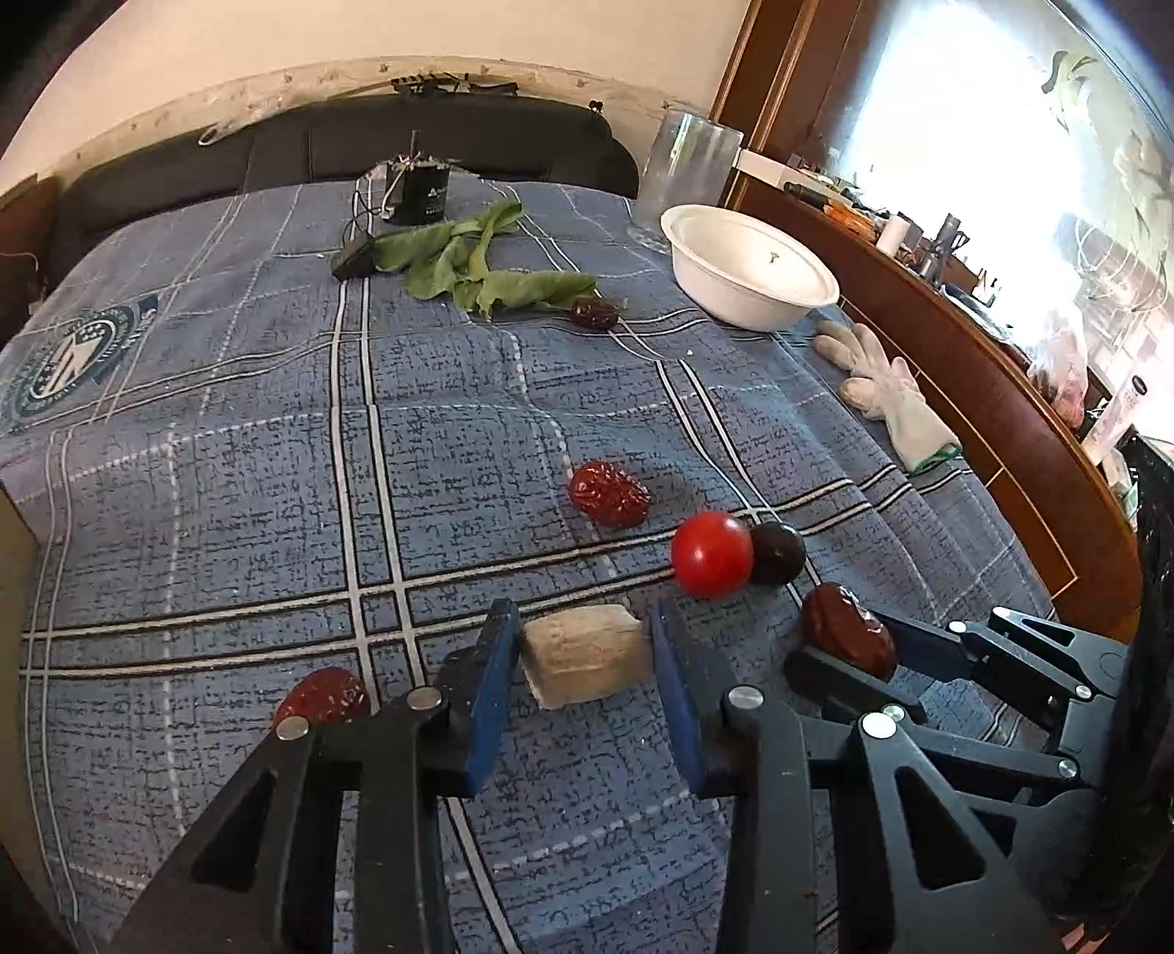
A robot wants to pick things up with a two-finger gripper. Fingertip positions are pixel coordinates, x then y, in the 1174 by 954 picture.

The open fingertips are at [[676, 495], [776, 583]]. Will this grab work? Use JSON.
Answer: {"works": false, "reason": "slips"}

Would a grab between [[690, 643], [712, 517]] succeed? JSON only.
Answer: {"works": true}

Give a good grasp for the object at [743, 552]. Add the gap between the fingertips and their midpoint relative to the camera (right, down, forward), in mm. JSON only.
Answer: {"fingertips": [[644, 523], [753, 619]], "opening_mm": 52, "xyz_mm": [40, 27, 152]}

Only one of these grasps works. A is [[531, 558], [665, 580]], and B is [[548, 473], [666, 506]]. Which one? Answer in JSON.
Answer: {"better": "B", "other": "misses"}

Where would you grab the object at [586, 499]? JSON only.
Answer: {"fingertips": [[548, 475], [664, 503]]}

